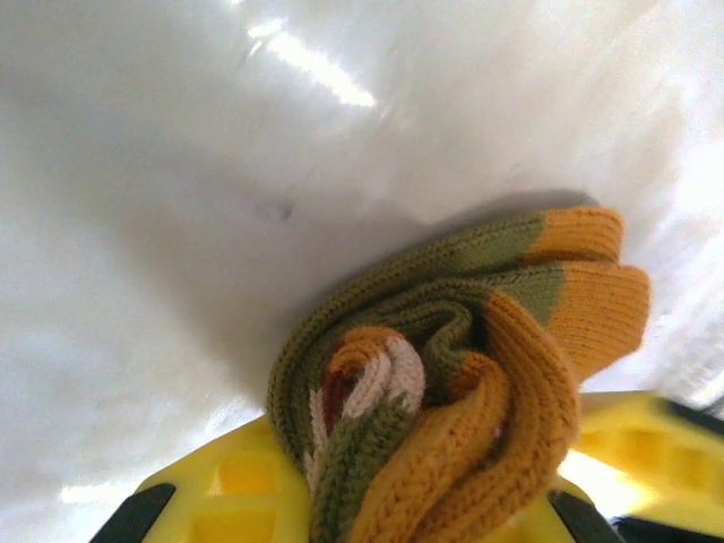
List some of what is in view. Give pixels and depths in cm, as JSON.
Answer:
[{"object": "green sock", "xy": [453, 361], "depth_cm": 7.5}]

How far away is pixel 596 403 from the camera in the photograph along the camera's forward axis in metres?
0.115

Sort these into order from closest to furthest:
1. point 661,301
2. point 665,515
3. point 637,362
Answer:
point 665,515, point 661,301, point 637,362

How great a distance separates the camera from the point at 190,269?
0.221 feet

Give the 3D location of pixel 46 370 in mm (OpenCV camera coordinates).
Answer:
(-47, 15, 67)

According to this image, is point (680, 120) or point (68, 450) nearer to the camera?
point (68, 450)

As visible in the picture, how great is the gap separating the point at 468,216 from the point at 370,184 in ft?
0.083

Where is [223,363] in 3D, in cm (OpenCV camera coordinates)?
(-2.5, 1.7, 8.3)

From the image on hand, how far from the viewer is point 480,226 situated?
89mm

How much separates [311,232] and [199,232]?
0.70 inches

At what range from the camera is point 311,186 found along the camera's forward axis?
0.223ft

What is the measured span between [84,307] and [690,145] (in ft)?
0.440

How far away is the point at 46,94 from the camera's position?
4.7cm

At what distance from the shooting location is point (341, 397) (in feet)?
0.246

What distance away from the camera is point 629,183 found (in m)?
0.106

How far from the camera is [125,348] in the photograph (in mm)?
71

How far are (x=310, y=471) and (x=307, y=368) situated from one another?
0.018 metres
